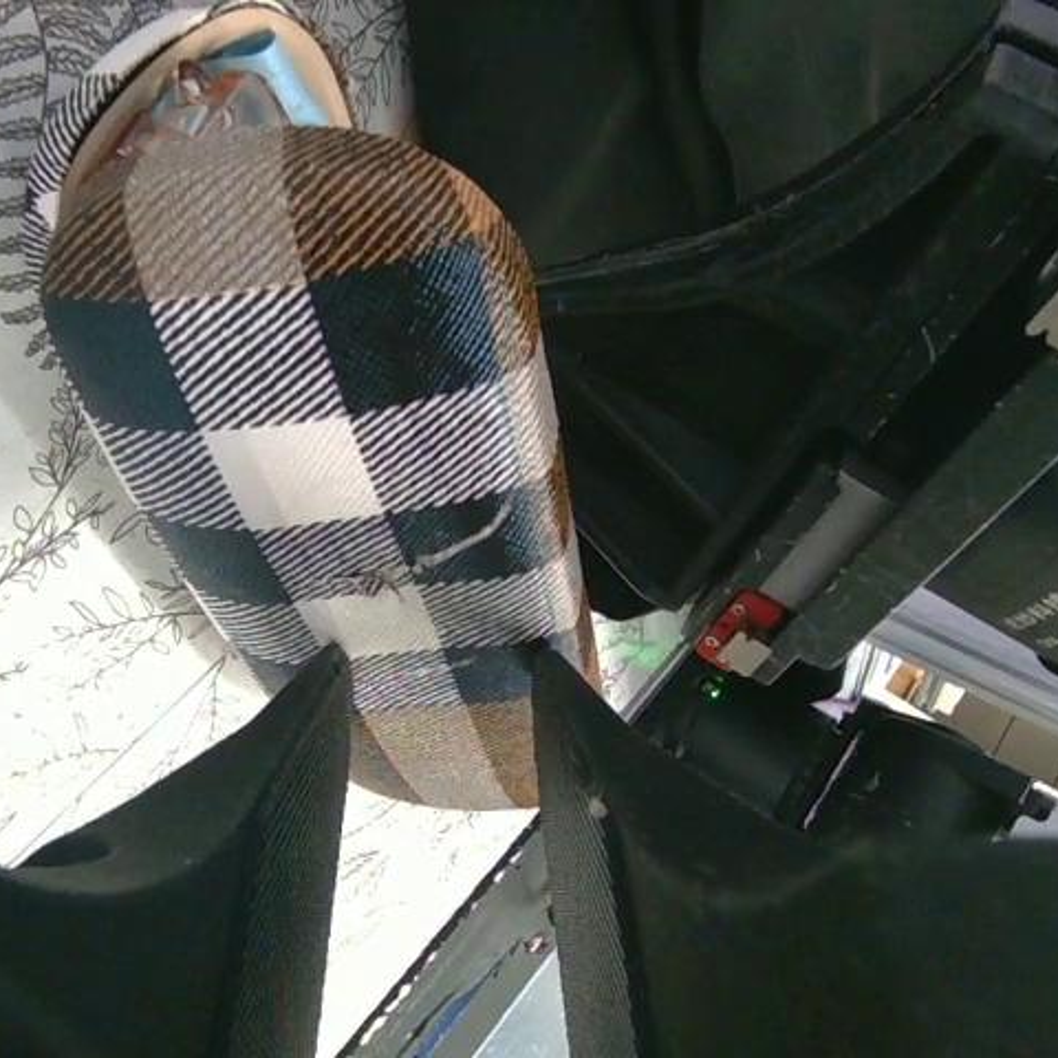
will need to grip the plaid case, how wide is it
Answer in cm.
6
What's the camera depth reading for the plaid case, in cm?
11
